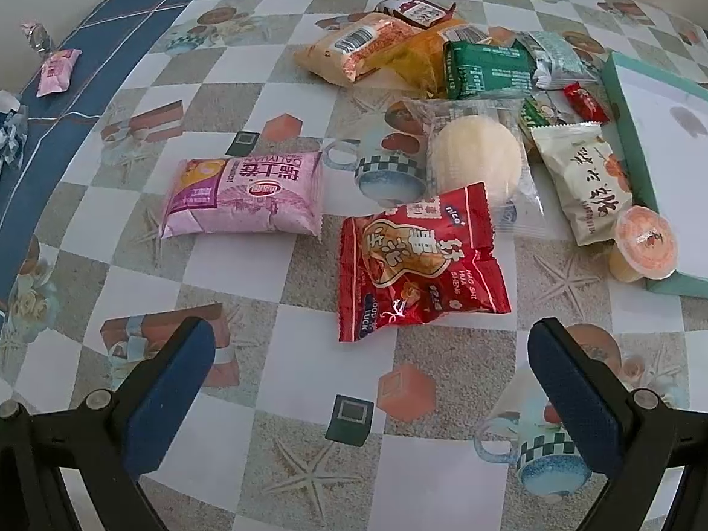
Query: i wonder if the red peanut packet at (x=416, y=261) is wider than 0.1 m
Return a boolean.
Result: false
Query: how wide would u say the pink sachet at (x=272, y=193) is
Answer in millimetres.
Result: 44 mm
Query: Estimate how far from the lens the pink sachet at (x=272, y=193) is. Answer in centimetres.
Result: 19.7 cm
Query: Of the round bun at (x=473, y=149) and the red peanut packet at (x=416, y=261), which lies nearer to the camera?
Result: the red peanut packet
